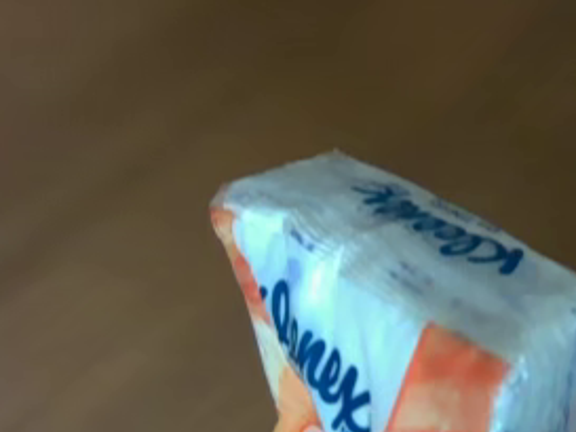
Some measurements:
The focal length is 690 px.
Is pixel (165, 253) nearer to the point the photo was taken from than pixel (283, 340)?
A: Yes B: No
B
Estimate the distance from the camera to pixel (321, 289).
A: 6.3 inches B: 12.7 inches C: 3.1 inches D: 1.6 inches
C
distance camera pixel (572, 188)
A: 18.4 inches B: 32.6 inches C: 10.3 inches
C
Find the distance between pixel (60, 30) and the camera.
A: 18.2 inches B: 9.1 inches C: 12.9 inches
C
how far is pixel (296, 129) from pixel (283, 340) in real life
A: 5.7 inches B: 8.3 inches
B
I'd like the distance from the camera to pixel (296, 129).
A: 25.0 inches B: 11.4 inches
B
Is distance camera to pixel (112, 95) smaller than 20 inches?
A: No B: Yes
B
